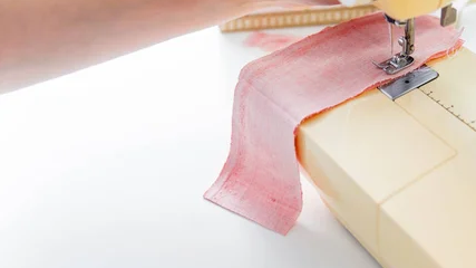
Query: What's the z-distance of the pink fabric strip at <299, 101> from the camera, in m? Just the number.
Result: 0.632
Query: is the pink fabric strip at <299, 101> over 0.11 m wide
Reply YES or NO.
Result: NO
